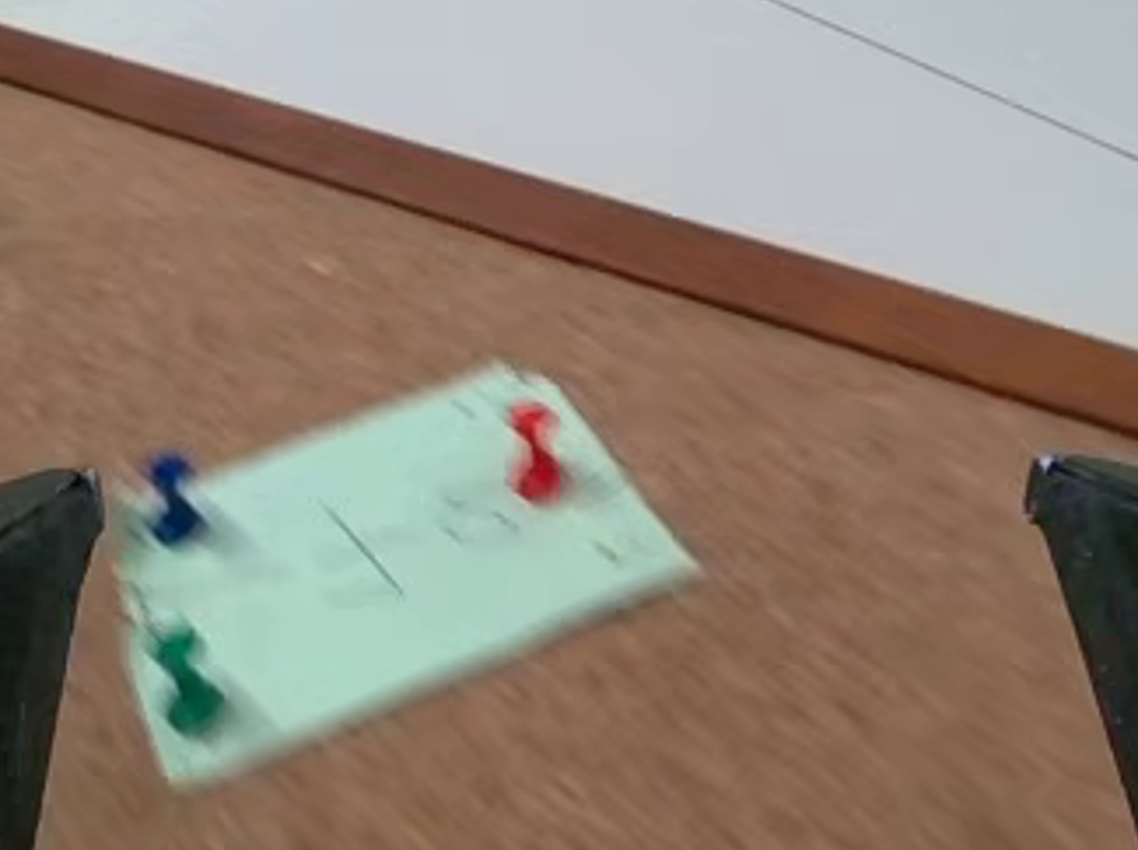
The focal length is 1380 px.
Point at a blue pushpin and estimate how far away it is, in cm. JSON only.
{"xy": [180, 522], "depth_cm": 19.9}
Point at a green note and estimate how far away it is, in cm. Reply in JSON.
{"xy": [365, 568], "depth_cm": 19.3}
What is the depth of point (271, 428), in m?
0.217
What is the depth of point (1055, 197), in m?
0.255
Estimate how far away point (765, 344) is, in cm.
22.1
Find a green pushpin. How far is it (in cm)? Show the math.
Location: (194, 708)
Edge pixels: (173, 629), (203, 733)
Size in pixels = √((203 - 173)² + (733 - 629)²) = 108 px
True size ≈ 1.4 cm
Depth = focal length · true size / size in pixels = 1380 · 1.4 / 108 = 17.9 cm
